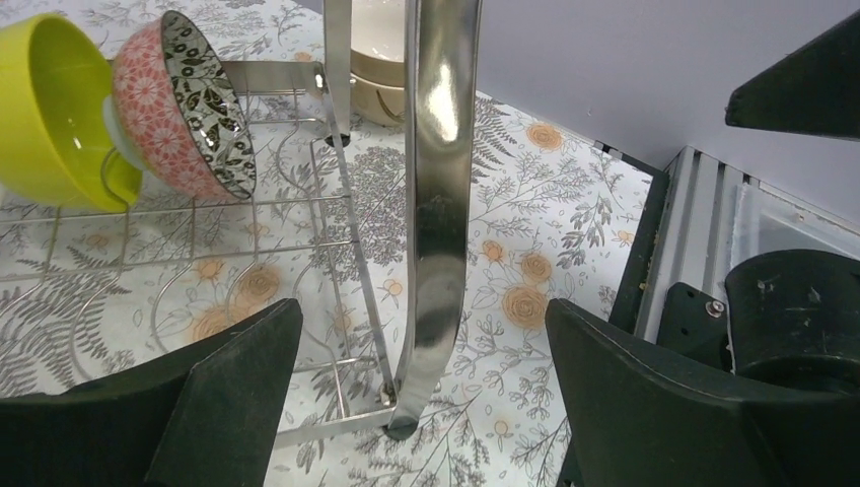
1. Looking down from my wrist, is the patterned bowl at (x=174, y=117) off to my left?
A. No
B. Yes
B
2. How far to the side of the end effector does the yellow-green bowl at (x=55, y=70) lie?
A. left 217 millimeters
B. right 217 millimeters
A
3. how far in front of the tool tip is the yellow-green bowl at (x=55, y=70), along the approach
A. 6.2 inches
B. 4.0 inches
A
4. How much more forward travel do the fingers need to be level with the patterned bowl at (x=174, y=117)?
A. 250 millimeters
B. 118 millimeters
B
